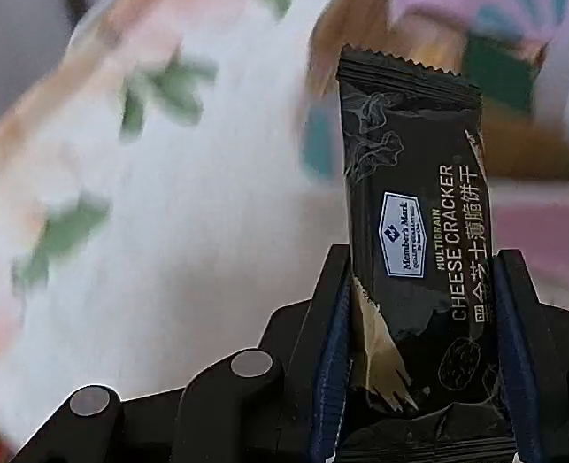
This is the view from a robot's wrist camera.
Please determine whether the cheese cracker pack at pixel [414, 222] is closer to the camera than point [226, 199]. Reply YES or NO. YES
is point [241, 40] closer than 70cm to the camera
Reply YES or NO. YES
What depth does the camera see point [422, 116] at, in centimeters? 12.5
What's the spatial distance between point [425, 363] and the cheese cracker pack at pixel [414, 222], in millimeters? 30
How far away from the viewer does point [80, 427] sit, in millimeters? 77
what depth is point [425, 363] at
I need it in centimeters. 10.3
